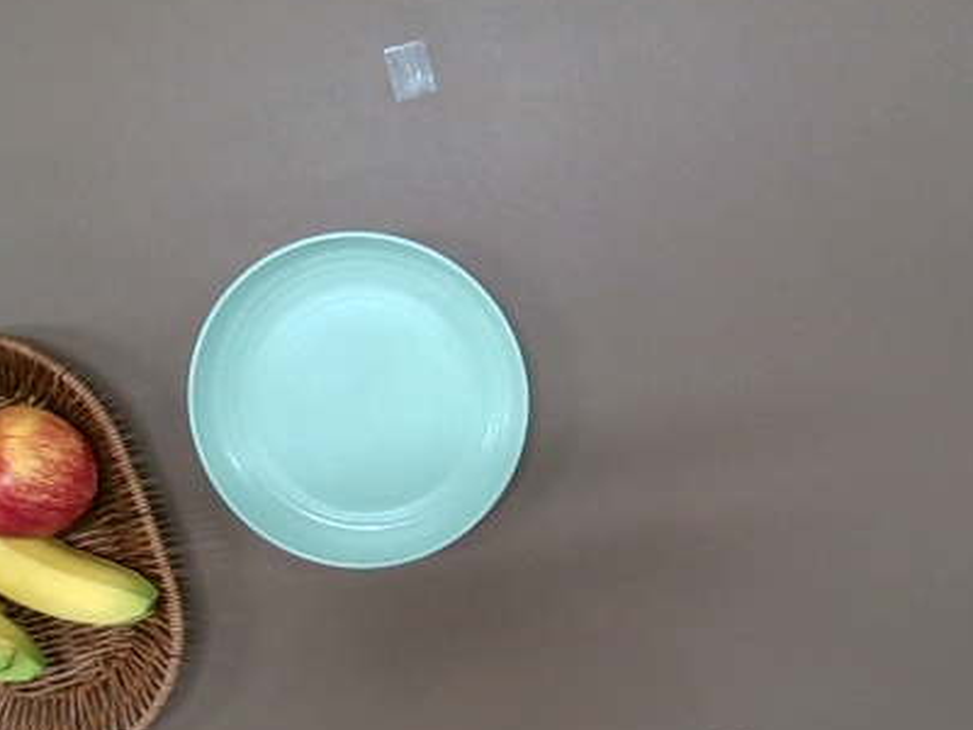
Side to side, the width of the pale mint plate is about 0.193 m.
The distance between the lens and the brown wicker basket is 0.584 m.
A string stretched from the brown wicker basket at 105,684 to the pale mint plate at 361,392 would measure 0.245 m.
